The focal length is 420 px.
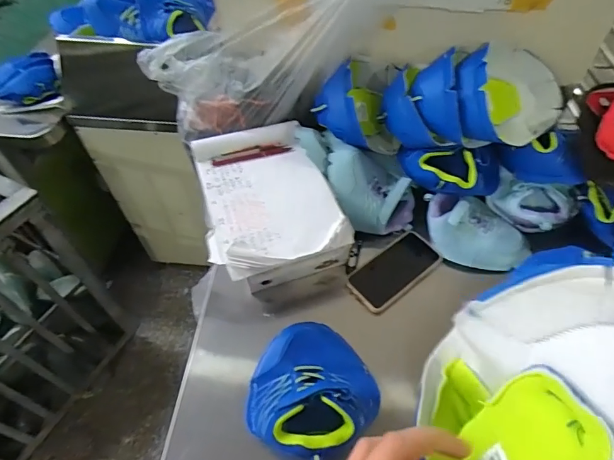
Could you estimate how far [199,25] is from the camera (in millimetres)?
890

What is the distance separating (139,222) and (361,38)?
0.947 metres

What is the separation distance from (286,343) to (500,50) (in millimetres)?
597

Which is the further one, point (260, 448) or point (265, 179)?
point (265, 179)

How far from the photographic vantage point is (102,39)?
90.9 cm

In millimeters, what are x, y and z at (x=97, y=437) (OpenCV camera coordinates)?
(-671, 665, 1400)

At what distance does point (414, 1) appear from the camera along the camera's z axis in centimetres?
63.3

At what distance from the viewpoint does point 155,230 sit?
1386 mm

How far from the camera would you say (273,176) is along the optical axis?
0.716 metres

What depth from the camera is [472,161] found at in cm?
68.5

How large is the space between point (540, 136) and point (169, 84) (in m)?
0.639

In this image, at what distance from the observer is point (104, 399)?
1404 mm

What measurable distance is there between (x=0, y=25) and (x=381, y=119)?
117.6cm

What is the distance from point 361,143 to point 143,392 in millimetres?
1231

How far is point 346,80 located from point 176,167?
2.170ft

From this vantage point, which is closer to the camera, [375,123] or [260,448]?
[260,448]

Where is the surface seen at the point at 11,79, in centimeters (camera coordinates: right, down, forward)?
(-67.2, -34.4, 97.3)

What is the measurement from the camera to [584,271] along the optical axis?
0.228 metres

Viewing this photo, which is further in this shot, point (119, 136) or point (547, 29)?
point (119, 136)

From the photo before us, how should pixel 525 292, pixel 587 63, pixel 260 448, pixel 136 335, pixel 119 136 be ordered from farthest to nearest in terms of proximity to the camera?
pixel 136 335, pixel 119 136, pixel 587 63, pixel 260 448, pixel 525 292

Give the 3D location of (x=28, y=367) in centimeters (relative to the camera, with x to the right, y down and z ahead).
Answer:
(-68.4, 33.5, 106.8)

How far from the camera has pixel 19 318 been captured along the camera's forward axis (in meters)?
0.960

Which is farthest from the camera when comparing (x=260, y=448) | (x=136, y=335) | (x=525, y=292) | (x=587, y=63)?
(x=136, y=335)
